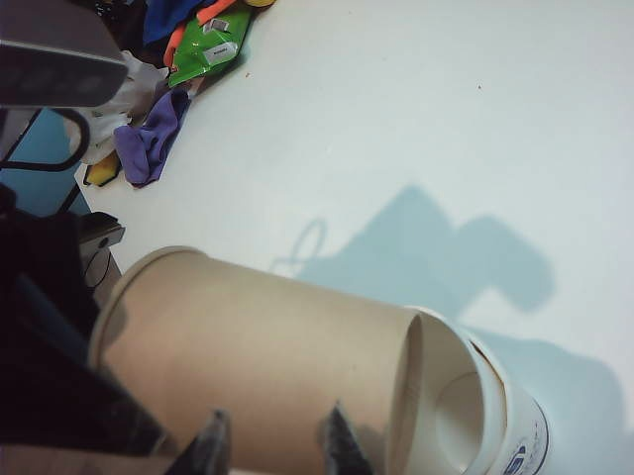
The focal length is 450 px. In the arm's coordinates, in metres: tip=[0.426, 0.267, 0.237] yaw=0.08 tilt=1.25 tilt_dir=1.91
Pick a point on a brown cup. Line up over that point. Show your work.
Brown cup: pixel (259, 350)
Going straight down, the gripper lands at: (367, 438)
Gap right in the image ≈ -0.024 m
Gap up in the image ≈ 0.023 m
Image right, in the arm's axes = (cos(yaw), sin(yaw)) = (cos(0.08), sin(0.08)) = (0.997, 0.080)
Image up, in the arm's axes = (-sin(yaw), cos(yaw)) = (-0.080, 0.997)
Move = gap right · image right + gap up · image up = -0.024 · (0.997, 0.080) + 0.023 · (-0.080, 0.997) = (-0.026, 0.021) m
Goal = tip + move = (0.426, 0.267) + (-0.026, 0.021) = (0.400, 0.288) m
Distance to move = √((-0.026)² + 0.021²) = 0.033 m
Lined up before moving (within 0.02 m)? 0.033 ≥ 0.02, so no
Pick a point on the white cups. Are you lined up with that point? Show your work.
White cups: pixel (495, 416)
Going straight down, the gripper lands at: (367, 438)
Gap right in the image ≈ 0.011 m
Gap up in the image ≈ 0.017 m
Image right, in the arm's axes = (cos(yaw), sin(yaw)) = (cos(0.08), sin(0.08)) = (0.997, 0.080)
Image up, in the arm's axes = (-sin(yaw), cos(yaw)) = (-0.080, 0.997)
Move = gap right · image right + gap up · image up = 0.011 · (0.997, 0.080) + 0.017 · (-0.080, 0.997) = (0.010, 0.018) m
Goal = tip + move = (0.426, 0.267) + (0.010, 0.018) = (0.436, 0.285) m
Distance to move = √(0.010² + 0.018²) = 0.021 m
Lined up (within 0.02 m)? 0.021 ≥ 0.02, so no
